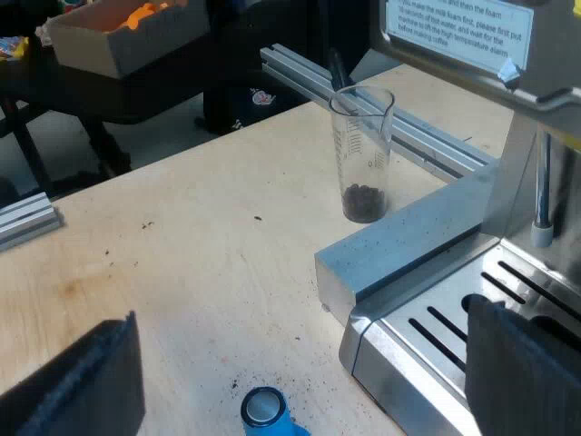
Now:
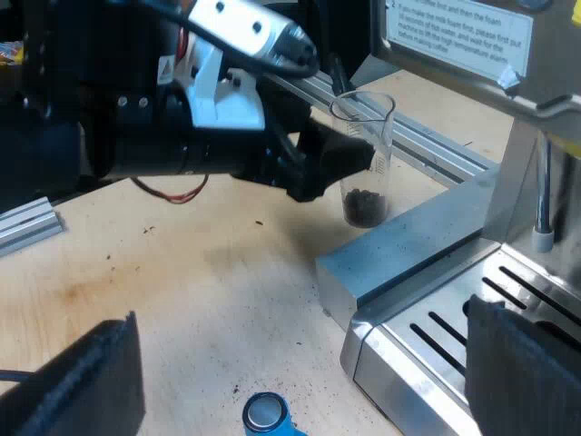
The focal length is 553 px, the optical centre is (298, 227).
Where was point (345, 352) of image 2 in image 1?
[344, 347]
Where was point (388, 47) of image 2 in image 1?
[388, 40]
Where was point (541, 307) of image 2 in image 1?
[540, 302]
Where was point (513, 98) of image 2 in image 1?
[513, 91]
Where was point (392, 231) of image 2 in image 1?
[391, 226]
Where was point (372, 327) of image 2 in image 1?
[371, 322]
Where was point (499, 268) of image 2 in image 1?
[498, 263]
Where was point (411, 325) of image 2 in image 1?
[410, 320]
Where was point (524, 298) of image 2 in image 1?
[523, 293]
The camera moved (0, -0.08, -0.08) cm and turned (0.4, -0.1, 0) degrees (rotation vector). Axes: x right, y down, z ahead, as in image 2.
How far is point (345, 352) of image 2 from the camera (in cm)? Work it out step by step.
Match in image 1: (344, 347)
Lens distortion: small
With the camera's turn undone = (344, 347) rotated by (-0.4, 0.1, 0) degrees = (345, 351)
Parallax in y = 351 - 352 = -1 px, too small to triangulate
Estimated depth ≈ 36.5 cm
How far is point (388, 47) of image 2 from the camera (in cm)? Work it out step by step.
Match in image 1: (388, 40)
Lens distortion: small
With the camera's turn undone = (388, 40) rotated by (-0.4, 0.1, 0) degrees = (389, 44)
Parallax in y = 44 - 47 = -3 px, too small to triangulate
Estimated depth ≈ 23.1 cm
